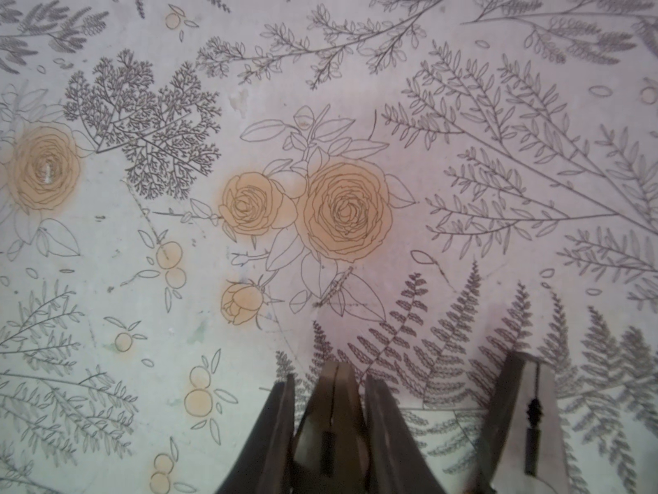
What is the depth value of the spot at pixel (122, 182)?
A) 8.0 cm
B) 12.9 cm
B
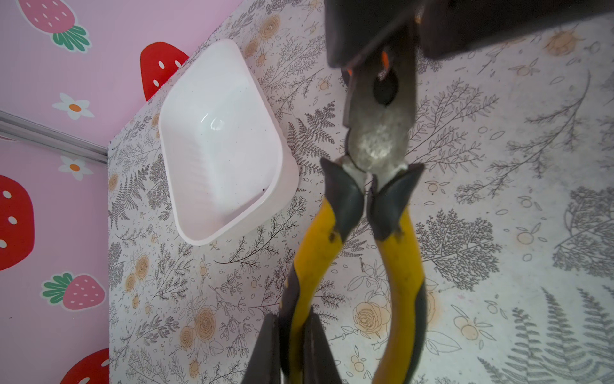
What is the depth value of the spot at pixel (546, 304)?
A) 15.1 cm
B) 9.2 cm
A
